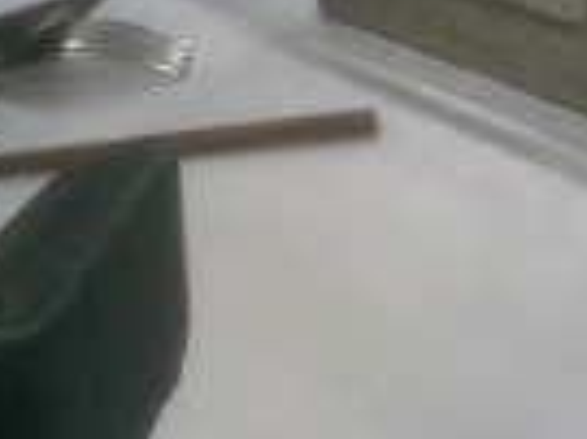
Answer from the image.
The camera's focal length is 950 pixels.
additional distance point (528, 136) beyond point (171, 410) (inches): 2
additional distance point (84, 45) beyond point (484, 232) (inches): 3
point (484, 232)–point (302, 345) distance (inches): 2
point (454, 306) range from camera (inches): 9
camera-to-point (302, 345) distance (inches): 9
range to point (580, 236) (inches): 10
